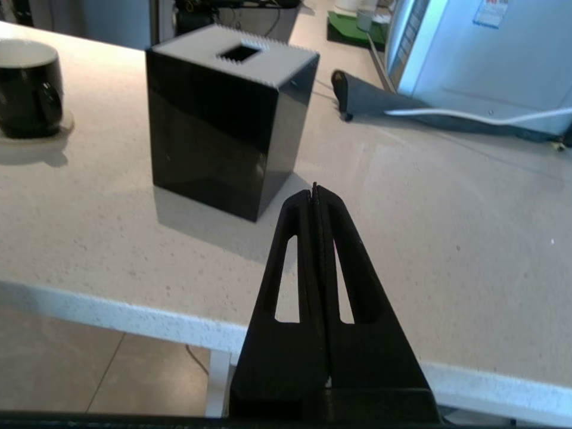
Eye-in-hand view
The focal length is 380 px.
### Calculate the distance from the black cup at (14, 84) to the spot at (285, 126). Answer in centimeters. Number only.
29.5

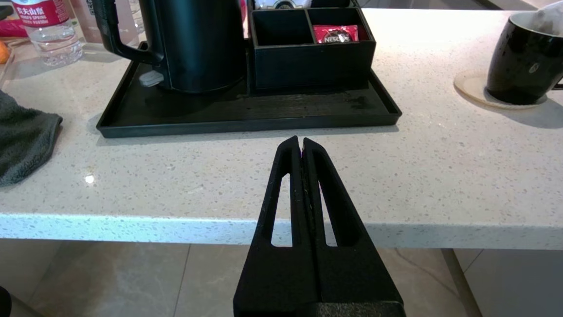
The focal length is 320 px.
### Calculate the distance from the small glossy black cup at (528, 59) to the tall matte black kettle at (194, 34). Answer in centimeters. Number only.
40.6

